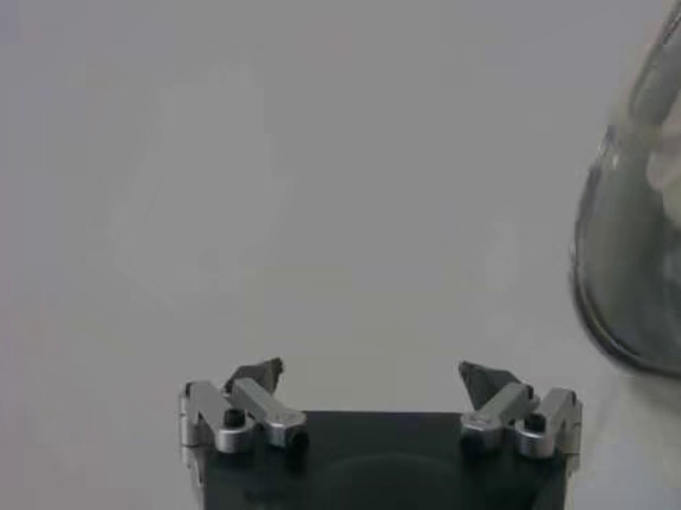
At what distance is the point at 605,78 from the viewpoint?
1.686 feet

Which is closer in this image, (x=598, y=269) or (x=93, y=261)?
(x=598, y=269)

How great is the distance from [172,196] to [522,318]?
43.5cm

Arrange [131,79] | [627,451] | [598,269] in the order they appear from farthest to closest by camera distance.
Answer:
[131,79]
[627,451]
[598,269]

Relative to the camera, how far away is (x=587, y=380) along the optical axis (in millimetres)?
534

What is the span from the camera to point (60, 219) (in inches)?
21.39

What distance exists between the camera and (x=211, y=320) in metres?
0.546

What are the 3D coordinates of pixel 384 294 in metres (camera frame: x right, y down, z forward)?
(0.053, 0.047, 0.538)

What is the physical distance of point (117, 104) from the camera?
0.530 m

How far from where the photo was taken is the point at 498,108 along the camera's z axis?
0.519 m

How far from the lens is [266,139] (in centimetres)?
52.9

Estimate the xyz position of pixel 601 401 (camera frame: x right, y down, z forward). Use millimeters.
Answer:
(310, 173, 528)

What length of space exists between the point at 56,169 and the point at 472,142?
1.593 ft

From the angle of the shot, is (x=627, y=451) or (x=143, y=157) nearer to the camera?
(x=627, y=451)

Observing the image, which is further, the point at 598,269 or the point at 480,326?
the point at 480,326

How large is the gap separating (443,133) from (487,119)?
0.054m

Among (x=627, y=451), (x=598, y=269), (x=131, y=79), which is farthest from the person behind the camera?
(x=131, y=79)

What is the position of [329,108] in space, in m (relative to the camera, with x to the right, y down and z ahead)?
(-0.012, -0.168, 0.525)

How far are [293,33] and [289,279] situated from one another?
0.922 feet

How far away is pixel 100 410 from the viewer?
0.557 metres

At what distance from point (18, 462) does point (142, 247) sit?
1.015ft

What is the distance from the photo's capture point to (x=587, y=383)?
0.534 m

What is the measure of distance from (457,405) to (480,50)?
415 millimetres
